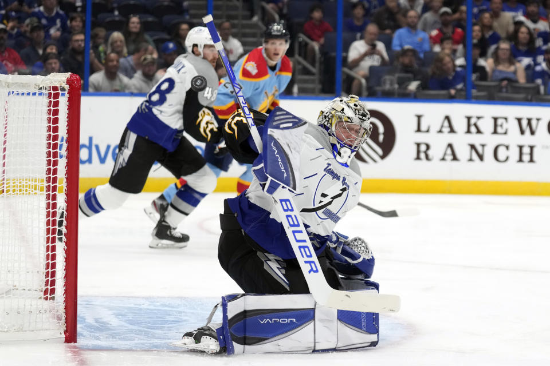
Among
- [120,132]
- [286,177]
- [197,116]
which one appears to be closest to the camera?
[286,177]

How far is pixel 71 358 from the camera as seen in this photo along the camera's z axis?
4574mm

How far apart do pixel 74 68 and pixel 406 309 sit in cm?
744

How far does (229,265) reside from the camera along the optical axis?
5.26 m

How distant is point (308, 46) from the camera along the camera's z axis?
14.2 metres

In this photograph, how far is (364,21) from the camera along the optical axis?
1452 centimetres

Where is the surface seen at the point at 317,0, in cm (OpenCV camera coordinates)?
(39, -167, 1472)

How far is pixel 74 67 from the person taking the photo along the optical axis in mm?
13141

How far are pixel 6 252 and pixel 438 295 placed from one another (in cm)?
218

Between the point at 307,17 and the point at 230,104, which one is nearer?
the point at 230,104

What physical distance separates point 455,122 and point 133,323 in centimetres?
896

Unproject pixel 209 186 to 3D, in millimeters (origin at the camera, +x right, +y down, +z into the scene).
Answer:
(-352, 20, 8719)

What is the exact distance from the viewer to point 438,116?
46.5 ft

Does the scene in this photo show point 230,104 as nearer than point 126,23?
Yes

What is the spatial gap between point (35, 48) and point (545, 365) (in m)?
8.78

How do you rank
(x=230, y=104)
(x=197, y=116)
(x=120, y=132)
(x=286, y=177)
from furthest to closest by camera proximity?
(x=120, y=132) → (x=230, y=104) → (x=197, y=116) → (x=286, y=177)

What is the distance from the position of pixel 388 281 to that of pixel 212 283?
2.78 feet

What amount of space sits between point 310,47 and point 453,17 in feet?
4.65

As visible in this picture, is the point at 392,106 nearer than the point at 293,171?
No

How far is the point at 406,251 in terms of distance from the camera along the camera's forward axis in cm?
886

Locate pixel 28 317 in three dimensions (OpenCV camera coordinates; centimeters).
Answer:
(-79, 43, 514)

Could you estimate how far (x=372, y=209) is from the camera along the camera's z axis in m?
8.81

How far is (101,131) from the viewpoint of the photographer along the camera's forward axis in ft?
43.1
